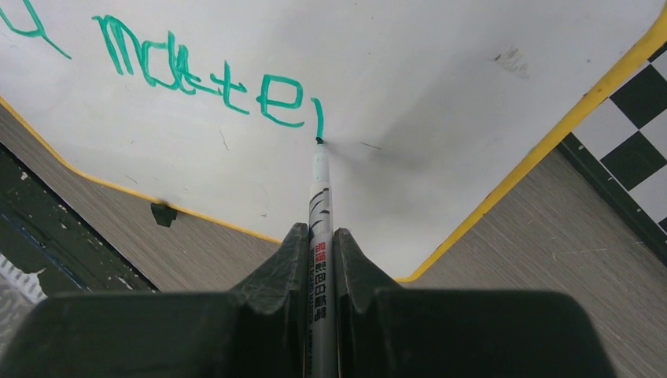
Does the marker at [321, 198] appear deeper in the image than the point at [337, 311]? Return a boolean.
true
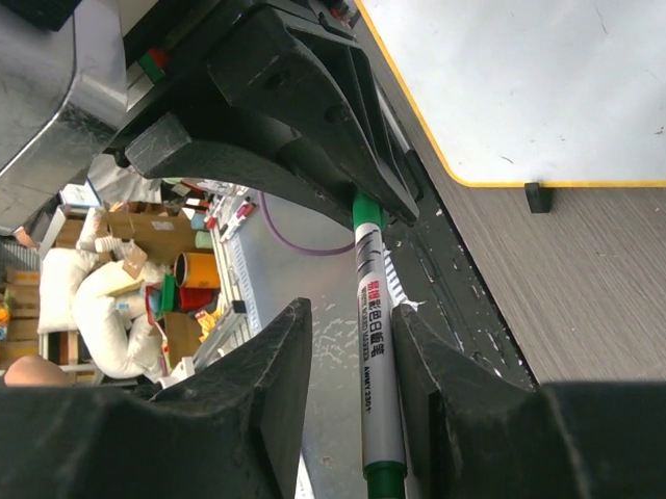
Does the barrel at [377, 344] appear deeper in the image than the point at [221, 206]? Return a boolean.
false
